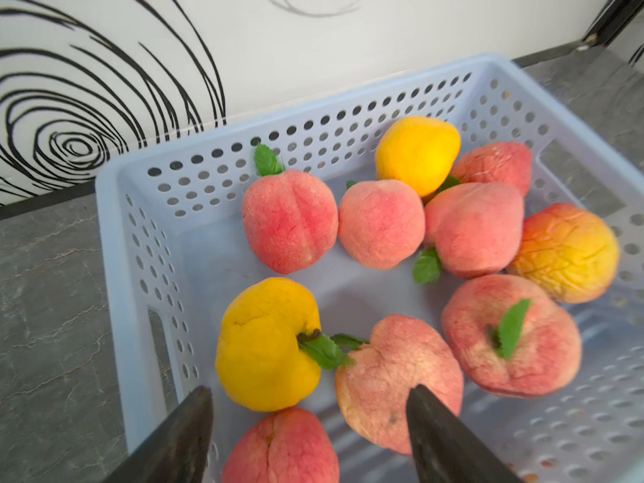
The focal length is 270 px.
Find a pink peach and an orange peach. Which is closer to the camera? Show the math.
Pink peach: at (285, 451), depth ~ 13.7 cm
Orange peach: at (382, 208), depth ~ 18.1 cm
Comparison: 13.7 < 18.1
Closer to the camera: pink peach
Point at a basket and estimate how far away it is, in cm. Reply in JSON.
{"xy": [607, 430], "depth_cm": 14.2}
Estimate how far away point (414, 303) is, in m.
0.225
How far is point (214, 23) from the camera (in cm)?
23.9
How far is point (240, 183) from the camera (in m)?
0.229
